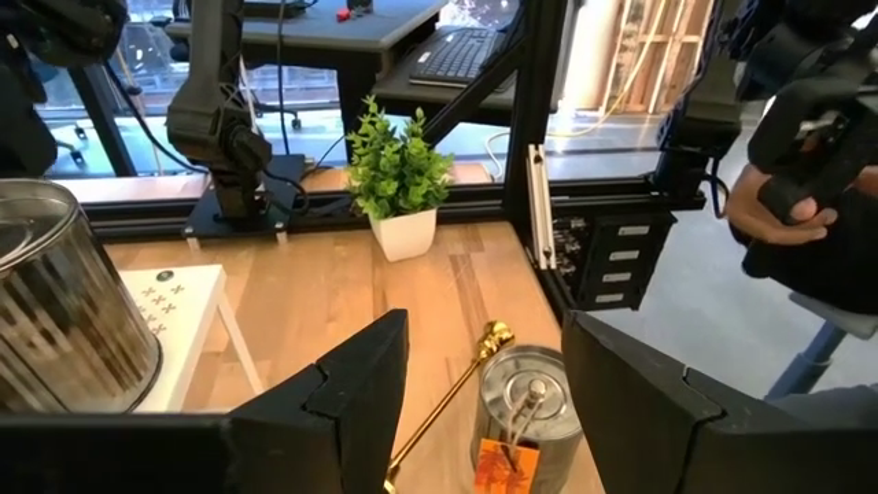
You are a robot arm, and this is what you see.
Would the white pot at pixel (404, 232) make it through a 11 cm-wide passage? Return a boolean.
True
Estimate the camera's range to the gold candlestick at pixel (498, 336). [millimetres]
415 mm
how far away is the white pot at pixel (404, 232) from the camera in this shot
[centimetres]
51.0 cm
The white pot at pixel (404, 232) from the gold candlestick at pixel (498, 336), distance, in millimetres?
169 mm
